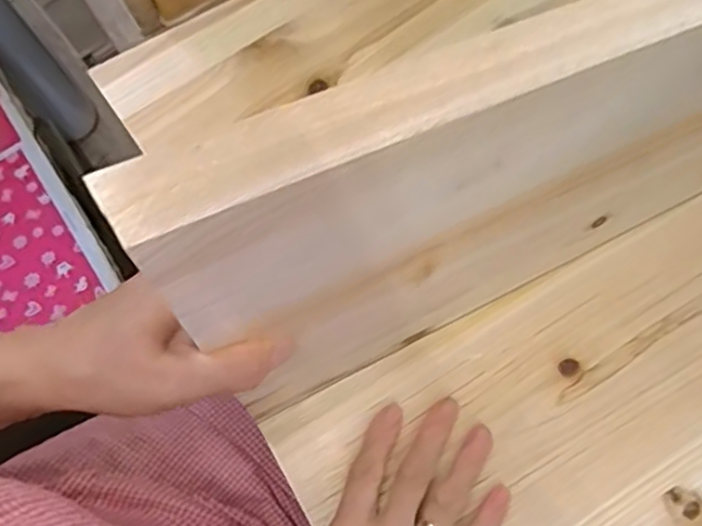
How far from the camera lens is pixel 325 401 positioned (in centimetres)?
43.1

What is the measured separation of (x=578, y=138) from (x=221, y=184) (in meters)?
0.17

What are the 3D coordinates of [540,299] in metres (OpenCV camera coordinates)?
(0.128, 0.025, 0.444)

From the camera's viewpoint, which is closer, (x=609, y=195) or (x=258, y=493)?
(x=609, y=195)

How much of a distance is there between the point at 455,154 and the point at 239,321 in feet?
0.40

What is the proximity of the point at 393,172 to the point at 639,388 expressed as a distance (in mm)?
246

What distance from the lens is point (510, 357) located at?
1.410 feet

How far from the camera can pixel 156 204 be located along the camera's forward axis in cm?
23.7

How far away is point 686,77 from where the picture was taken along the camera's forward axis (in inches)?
12.45

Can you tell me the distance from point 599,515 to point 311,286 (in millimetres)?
226

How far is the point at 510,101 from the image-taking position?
270mm

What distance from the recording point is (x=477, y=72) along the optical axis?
0.26 metres

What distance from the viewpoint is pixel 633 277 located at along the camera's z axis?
17.45 inches

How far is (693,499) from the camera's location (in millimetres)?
380

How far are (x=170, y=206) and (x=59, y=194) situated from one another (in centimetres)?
69.6

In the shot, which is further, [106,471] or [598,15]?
[106,471]

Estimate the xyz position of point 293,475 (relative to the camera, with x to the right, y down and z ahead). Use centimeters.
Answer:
(-3.5, 13.3, 41.4)

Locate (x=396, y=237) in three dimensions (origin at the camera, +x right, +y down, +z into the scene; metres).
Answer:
(0.022, -0.011, 0.318)

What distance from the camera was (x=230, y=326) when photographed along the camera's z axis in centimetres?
31.6

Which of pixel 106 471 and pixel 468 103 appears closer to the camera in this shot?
pixel 468 103

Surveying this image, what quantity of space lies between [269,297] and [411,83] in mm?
116

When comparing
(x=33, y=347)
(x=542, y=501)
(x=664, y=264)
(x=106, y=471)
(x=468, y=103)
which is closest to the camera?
(x=468, y=103)

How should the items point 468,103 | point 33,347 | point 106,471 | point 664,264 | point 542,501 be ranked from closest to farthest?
point 468,103
point 33,347
point 542,501
point 664,264
point 106,471
